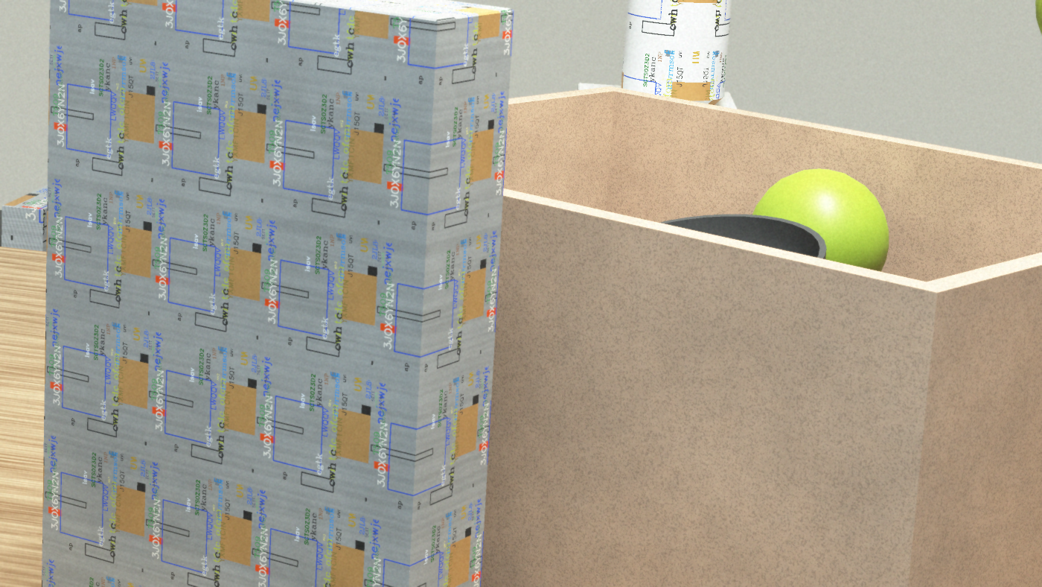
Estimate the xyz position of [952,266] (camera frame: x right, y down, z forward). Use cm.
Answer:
(22.3, -1.4, 128.5)

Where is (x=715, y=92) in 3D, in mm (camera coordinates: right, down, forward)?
(134, -138, 1706)

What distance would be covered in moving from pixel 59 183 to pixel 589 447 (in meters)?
0.257

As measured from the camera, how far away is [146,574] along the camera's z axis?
109.0 cm

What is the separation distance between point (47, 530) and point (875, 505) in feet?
1.235

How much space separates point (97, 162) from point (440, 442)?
195mm

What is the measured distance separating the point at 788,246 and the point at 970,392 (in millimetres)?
186

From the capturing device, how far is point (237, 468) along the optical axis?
3.453 ft

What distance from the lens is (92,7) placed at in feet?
3.450

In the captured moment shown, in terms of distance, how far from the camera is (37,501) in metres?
1.334

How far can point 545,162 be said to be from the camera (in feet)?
4.525

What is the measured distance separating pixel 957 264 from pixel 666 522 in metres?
0.298

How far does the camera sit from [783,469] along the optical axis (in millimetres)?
1017

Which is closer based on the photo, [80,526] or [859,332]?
[859,332]

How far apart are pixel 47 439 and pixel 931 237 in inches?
18.57

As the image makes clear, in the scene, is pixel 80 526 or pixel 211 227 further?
pixel 80 526

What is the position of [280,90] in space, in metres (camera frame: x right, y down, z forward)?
(-0.098, -0.082, 1.007)

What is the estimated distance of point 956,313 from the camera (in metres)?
0.972

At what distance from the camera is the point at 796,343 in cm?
100.4

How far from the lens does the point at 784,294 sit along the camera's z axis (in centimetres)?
100.5
